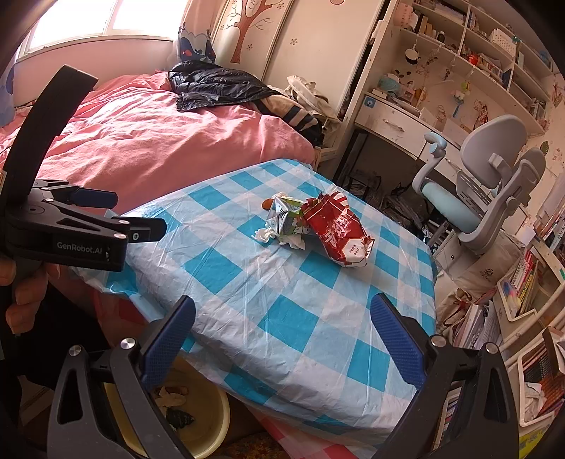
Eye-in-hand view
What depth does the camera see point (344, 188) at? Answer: 142.3 centimetres
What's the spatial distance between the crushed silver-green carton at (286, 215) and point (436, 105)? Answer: 164.4 centimetres
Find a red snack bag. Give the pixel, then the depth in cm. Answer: (338, 231), 31.9 centimetres
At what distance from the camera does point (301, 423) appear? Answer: 18.4 centimetres
